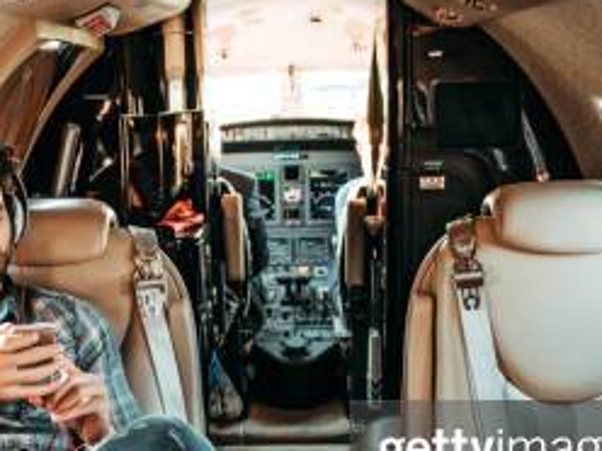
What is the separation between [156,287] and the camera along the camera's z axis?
314 cm

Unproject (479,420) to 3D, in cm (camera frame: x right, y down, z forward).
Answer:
(45, 50, 286)

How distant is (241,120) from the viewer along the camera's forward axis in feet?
27.5

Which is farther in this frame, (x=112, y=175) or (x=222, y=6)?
(x=222, y=6)

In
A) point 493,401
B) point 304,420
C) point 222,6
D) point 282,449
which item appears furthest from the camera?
point 222,6

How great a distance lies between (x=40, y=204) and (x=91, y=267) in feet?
0.87

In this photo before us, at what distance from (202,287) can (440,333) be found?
115 inches

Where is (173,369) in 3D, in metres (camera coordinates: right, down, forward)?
(-0.36, 0.41, 3.15)

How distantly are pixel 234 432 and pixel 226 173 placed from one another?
2.92 m

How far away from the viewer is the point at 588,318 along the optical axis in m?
3.02

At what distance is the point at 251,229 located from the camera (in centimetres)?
673

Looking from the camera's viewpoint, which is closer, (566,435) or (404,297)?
(566,435)

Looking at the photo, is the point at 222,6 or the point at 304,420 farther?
the point at 222,6

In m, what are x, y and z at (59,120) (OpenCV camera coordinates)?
(-1.25, -0.55, 5.80)

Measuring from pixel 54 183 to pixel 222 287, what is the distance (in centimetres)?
110

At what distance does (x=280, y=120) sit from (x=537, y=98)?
310 centimetres

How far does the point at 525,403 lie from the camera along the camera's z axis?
2.99m

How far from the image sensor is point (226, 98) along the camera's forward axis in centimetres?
1080

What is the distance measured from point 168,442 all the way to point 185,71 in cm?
381

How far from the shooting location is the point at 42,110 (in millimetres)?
5466

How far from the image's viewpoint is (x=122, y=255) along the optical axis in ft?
10.4

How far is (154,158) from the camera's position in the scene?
19.3 feet

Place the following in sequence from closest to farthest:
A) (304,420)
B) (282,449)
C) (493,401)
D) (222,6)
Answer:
1. (493,401)
2. (282,449)
3. (304,420)
4. (222,6)
